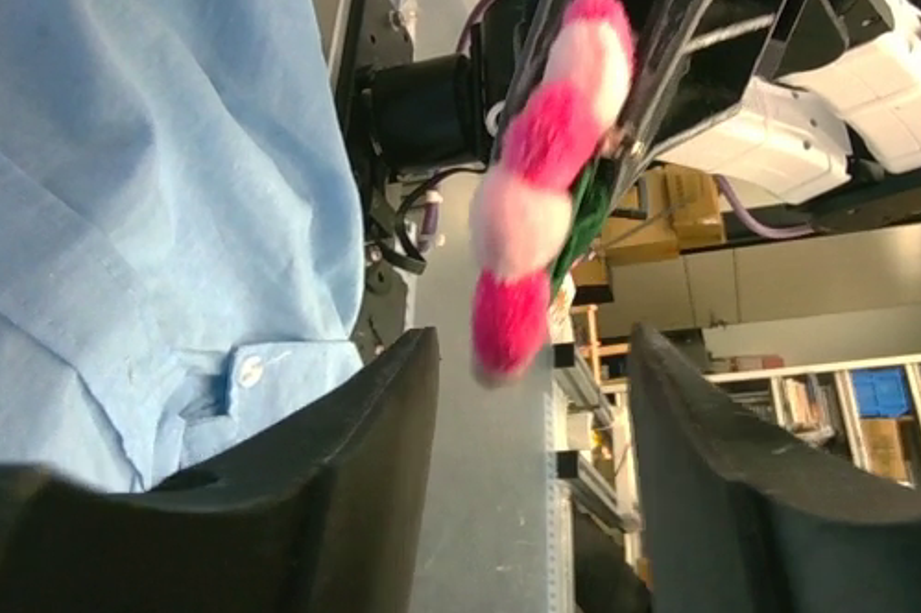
Query: How far left or right of the fingertips is the brooch at pixel (541, 165)? Tell me briefly.
Result: Should be 0.2 cm right.
